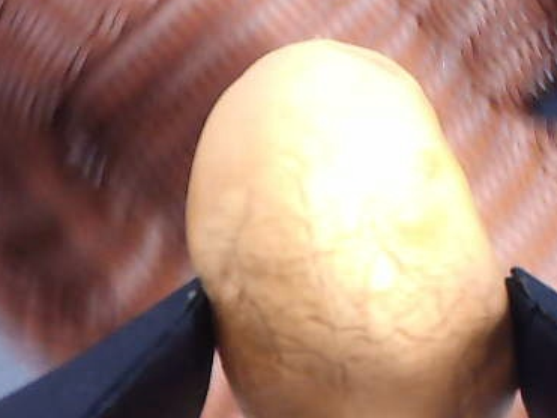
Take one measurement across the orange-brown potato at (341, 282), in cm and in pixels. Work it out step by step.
Physical size ≈ 5.6 cm
Endpoints: (216, 321), (486, 238)
Size in the image = √((486 - 216)² + (321 - 238)²) = 282 px
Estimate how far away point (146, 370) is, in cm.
11.8
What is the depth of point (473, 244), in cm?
13.4
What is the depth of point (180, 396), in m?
0.131
